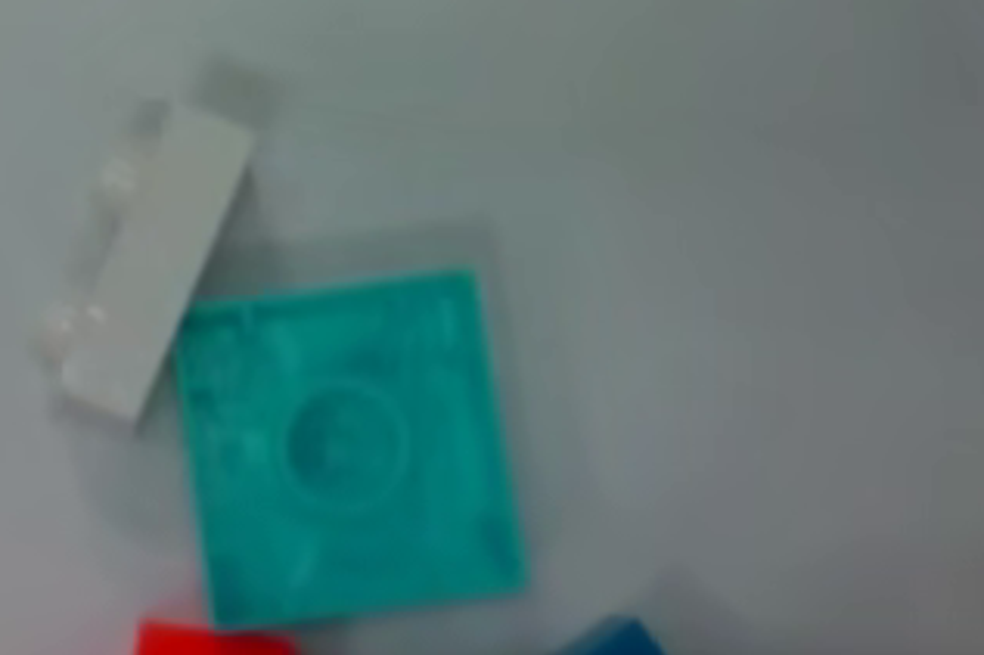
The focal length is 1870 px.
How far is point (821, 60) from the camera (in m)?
0.21
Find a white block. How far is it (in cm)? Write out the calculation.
Location: (110, 343)
Edges: (79, 400), (203, 112)
Size in pixels = √((203 − 79)² + (400 − 112)²) = 314 px
Physical size ≈ 3.1 cm
Depth = focal length × physical size ÷ size in pixels = 1870 × 3.1 ÷ 314 = 18.5 cm
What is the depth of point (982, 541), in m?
0.20
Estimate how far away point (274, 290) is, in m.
0.20
